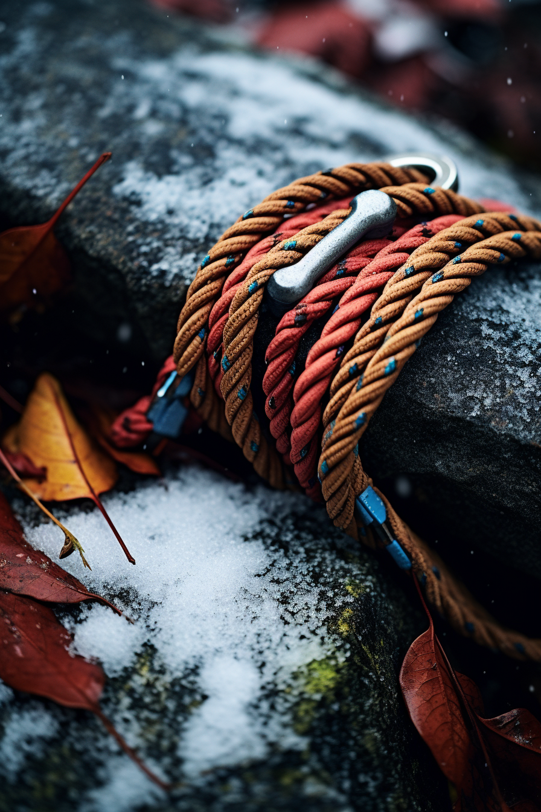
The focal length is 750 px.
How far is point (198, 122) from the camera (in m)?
0.35
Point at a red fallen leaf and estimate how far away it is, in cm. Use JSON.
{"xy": [436, 705], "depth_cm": 24.1}
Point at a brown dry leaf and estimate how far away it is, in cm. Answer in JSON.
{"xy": [61, 451], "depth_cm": 28.5}
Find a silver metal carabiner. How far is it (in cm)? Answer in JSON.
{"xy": [353, 230], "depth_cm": 25.0}
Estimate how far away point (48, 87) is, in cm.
35.7
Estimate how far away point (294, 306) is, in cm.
25.1
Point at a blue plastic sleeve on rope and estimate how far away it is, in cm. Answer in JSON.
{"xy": [170, 406], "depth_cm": 27.5}
